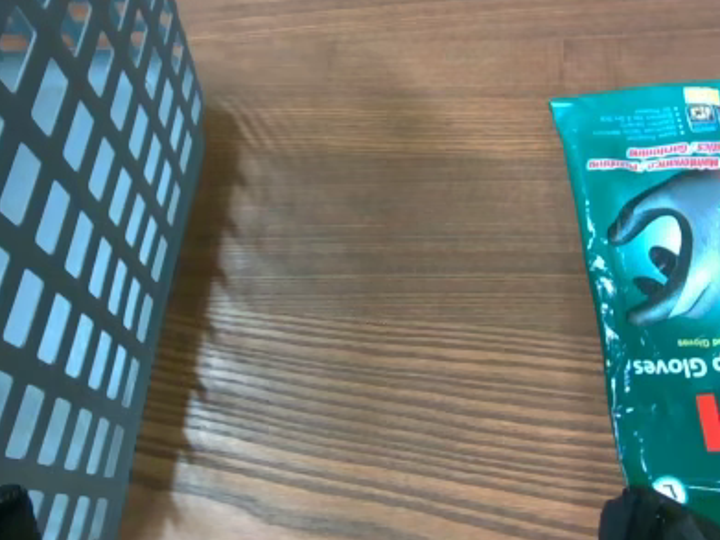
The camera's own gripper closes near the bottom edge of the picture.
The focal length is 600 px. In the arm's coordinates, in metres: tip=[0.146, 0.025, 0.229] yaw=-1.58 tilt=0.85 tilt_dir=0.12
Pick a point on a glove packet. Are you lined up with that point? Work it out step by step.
Glove packet: at (713, 323)
Spot straight below the gripper: (389, 538)
Error right in the picture ~ 0.179 m
Error up in the picture ~ 0.110 m
Picture right, in the arm's axes = (cos(yaw), sin(yaw)) = (cos(-1.58), sin(-1.58)) = (-0.009, -1.000)
Picture up, in the arm's axes = (-sin(yaw), cos(yaw)) = (1.000, -0.009)
Move = error right * picture right + error up * picture up = 0.179 * (-0.009, -1.000) + 0.110 * (1.000, -0.009) = (0.108, -0.180) m
Target = tip + move = (0.146, 0.025) + (0.108, -0.180) = (0.254, -0.155) m
Length of the move = sqrt(0.108**2 + (-0.180)**2) = 0.210 m
Lined up (within 0.02 m)? 0.210 >= 0.02, so no
